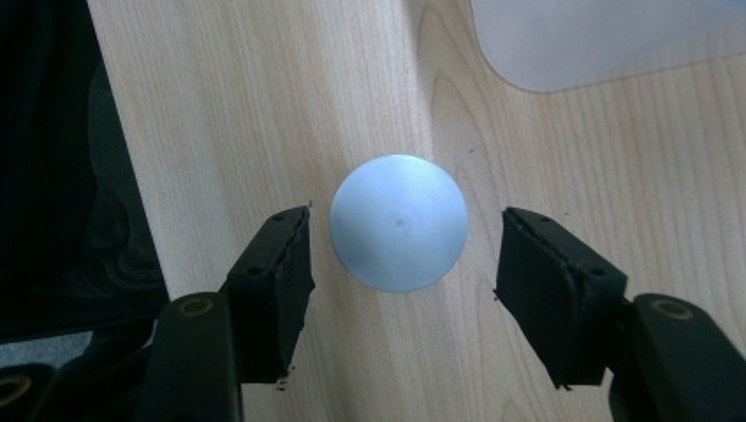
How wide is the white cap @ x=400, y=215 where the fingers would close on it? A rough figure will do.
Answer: 39 mm
